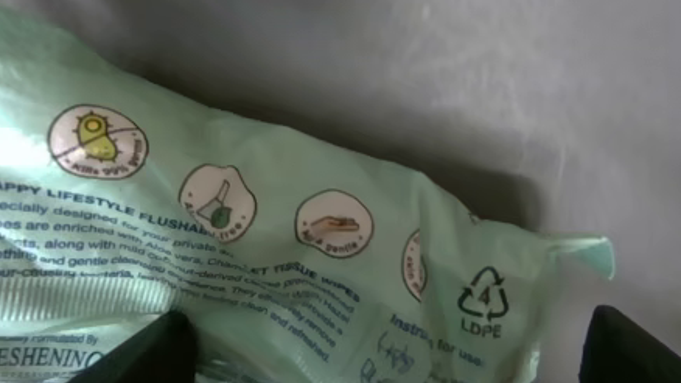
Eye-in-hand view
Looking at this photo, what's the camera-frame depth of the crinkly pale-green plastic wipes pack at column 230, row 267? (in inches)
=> 3.5 inches
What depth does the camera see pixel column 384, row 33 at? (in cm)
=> 9.9 centimetres
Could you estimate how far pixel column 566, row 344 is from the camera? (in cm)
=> 11.6 centimetres
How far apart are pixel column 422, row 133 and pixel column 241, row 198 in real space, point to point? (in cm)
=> 4.0 centimetres
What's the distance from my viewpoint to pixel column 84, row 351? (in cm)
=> 9.2 centimetres
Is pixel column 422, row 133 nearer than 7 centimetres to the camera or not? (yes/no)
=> No
